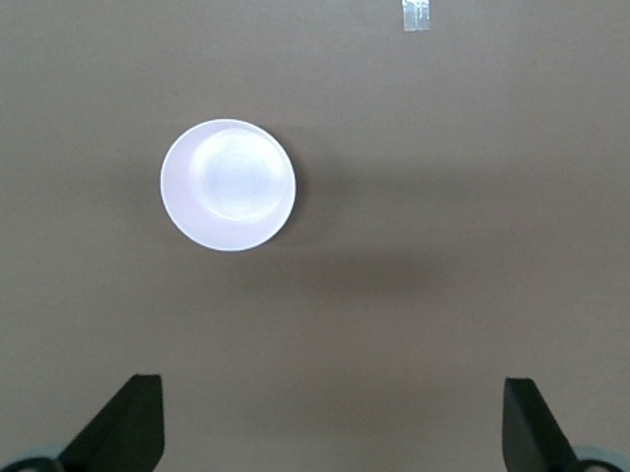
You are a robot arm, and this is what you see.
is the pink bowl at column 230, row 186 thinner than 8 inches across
yep
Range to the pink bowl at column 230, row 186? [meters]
Close to 0.557 meters.
